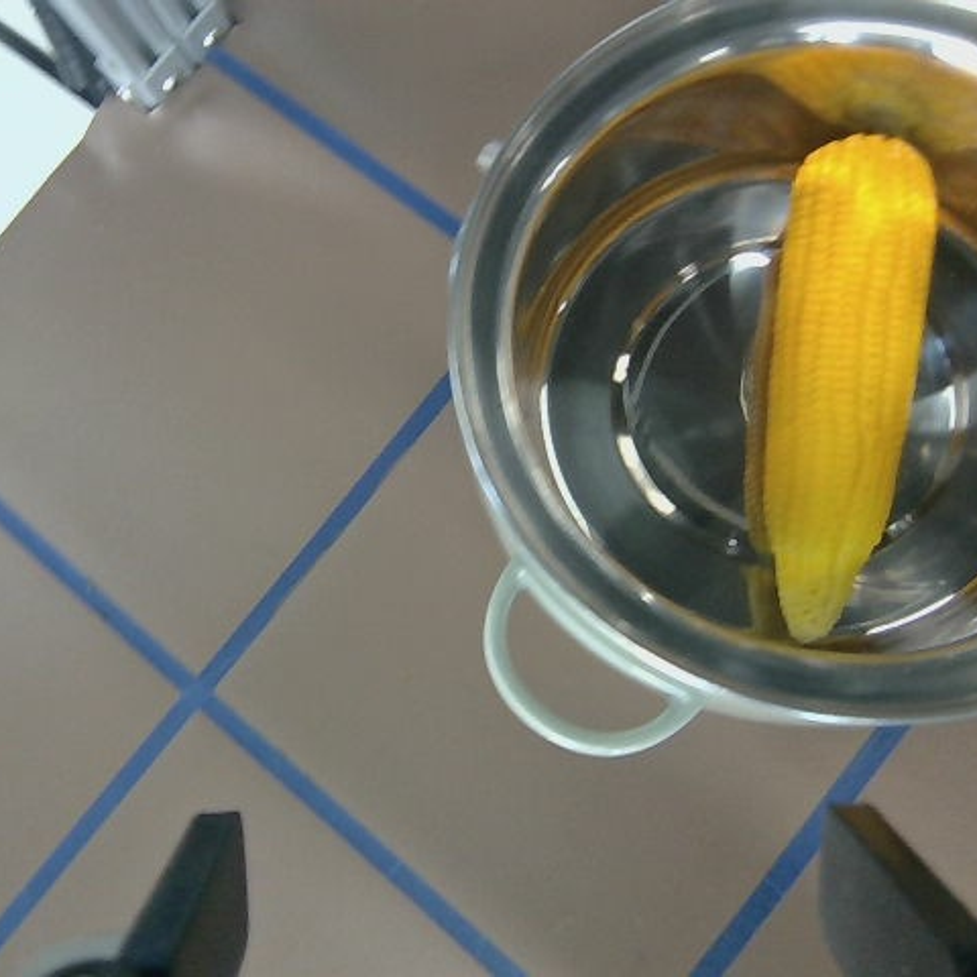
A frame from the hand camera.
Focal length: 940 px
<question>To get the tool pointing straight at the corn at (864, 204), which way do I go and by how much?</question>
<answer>Translate 5.0 inches to the right and 5.4 inches up.</answer>
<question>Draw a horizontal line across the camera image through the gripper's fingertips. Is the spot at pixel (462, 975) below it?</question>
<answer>Yes.</answer>
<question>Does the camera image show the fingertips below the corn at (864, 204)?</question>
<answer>Yes.</answer>
